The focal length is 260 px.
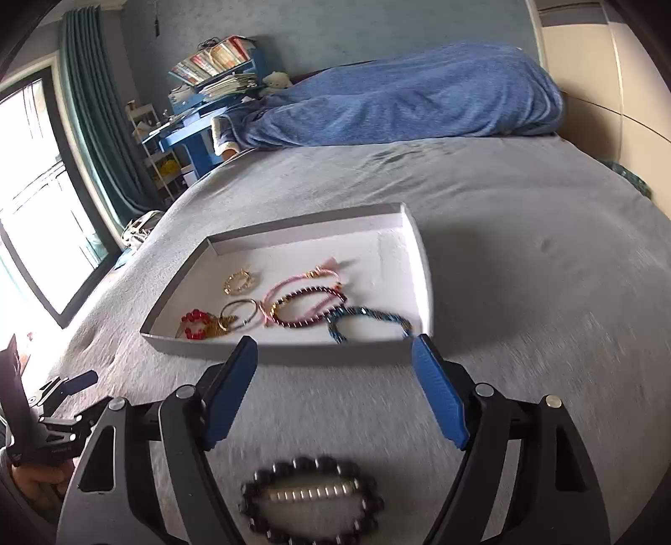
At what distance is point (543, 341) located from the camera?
0.15m

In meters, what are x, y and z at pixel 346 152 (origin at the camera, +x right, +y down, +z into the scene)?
(0.042, -0.364, 0.705)

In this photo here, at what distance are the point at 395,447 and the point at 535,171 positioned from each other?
22.28 inches

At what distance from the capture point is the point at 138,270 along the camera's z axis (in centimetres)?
41.5

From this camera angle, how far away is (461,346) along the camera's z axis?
17.8 cm

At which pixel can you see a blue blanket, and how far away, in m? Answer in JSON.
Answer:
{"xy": [403, 101], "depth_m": 0.713}

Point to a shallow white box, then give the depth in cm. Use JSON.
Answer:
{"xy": [294, 352], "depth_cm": 18.3}

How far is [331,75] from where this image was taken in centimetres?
91.1

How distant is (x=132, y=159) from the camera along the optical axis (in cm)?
143.3

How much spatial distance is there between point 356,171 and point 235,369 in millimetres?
513

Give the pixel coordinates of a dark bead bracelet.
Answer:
(310, 503)

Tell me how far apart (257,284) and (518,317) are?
0.911 ft

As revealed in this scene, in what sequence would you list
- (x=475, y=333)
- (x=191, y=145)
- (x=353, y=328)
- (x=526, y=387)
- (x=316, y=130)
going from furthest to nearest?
1. (x=191, y=145)
2. (x=316, y=130)
3. (x=353, y=328)
4. (x=475, y=333)
5. (x=526, y=387)

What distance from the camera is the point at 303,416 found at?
0.17 m

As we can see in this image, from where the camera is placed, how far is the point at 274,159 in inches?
32.20

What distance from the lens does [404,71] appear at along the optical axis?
763mm

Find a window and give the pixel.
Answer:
(38, 197)

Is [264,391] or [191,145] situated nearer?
[264,391]

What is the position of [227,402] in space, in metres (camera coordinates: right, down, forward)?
(-0.037, 0.045, 0.078)

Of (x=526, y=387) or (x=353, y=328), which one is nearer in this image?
(x=526, y=387)

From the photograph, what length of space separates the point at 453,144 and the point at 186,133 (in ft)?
5.03
